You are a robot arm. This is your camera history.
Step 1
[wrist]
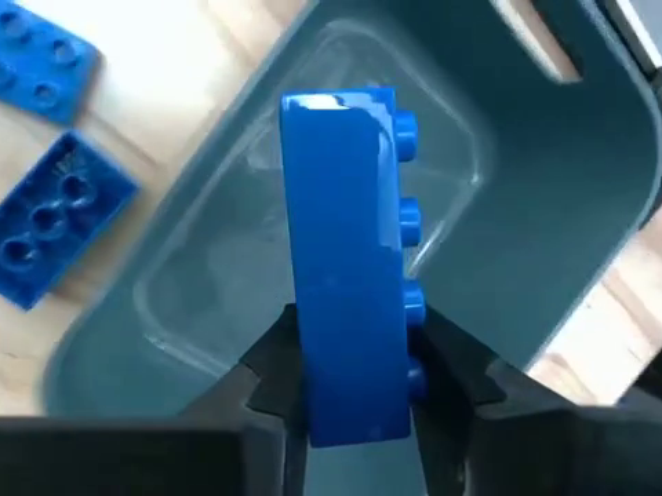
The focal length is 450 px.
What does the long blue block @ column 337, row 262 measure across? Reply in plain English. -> Looks like 19 mm.
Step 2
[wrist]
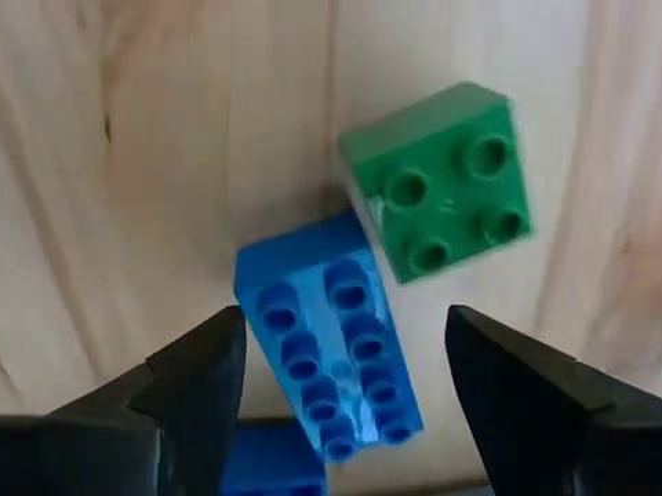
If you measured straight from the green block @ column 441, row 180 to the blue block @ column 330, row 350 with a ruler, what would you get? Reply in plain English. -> It comes to 47 mm.
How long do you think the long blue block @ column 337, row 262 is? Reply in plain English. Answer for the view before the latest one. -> 61 mm, roughly.
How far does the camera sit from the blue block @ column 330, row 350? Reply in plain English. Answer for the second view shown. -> 107 mm, roughly.
